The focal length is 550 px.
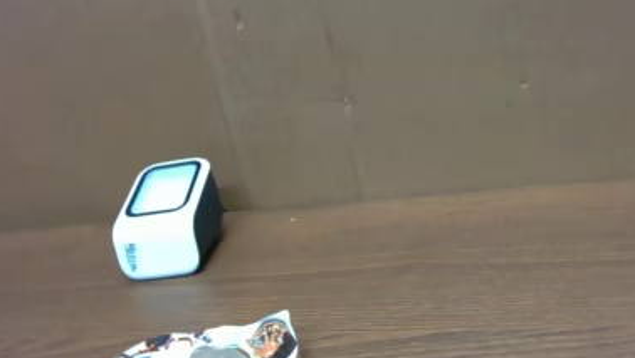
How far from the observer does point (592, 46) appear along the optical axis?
0.525 metres

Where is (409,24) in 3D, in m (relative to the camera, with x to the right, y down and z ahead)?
(0.096, -0.159, 0.570)

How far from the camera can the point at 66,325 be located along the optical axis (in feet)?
1.744

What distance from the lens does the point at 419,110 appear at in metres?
0.601

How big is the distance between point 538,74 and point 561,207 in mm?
139

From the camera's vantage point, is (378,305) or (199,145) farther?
(199,145)

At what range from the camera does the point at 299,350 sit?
414 mm

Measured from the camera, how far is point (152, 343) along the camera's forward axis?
0.410 metres

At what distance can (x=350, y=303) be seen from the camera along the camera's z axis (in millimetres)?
458

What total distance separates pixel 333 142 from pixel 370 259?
178 mm

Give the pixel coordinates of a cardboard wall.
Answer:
(508, 56)

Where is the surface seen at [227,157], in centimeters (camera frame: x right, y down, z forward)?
(-11.0, -2.6, 69.6)

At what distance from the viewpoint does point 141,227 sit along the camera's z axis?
0.565 m

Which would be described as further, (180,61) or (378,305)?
(180,61)

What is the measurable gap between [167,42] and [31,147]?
28.7 cm

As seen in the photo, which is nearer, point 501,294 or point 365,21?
point 501,294

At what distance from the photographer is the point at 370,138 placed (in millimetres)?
631

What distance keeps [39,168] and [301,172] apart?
395mm
